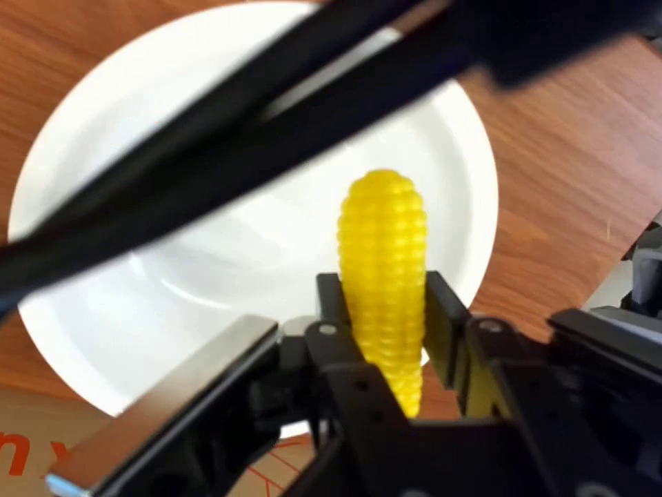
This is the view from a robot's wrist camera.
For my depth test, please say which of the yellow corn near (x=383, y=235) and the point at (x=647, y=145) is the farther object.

point at (x=647, y=145)

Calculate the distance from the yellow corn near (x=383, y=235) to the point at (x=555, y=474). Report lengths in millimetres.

87

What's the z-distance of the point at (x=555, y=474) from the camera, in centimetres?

7.5

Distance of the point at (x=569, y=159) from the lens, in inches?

13.1

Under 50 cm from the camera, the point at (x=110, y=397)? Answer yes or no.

Yes.

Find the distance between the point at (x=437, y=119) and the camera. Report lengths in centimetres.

21.5

